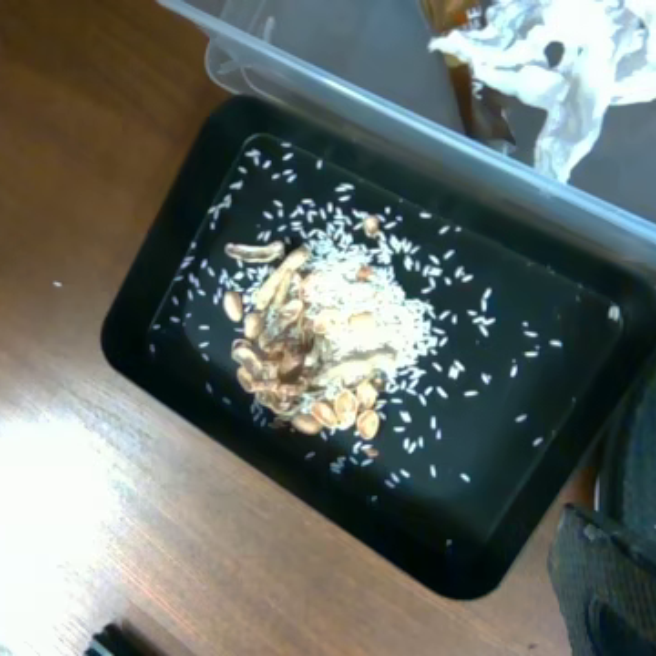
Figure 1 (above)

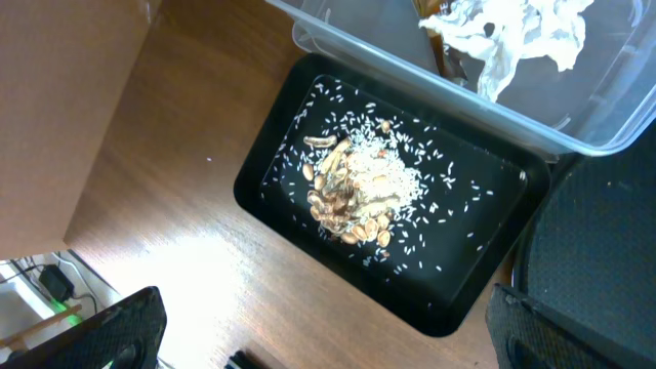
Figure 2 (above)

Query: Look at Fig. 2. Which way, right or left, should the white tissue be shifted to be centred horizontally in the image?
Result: left
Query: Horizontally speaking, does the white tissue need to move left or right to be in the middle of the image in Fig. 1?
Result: left
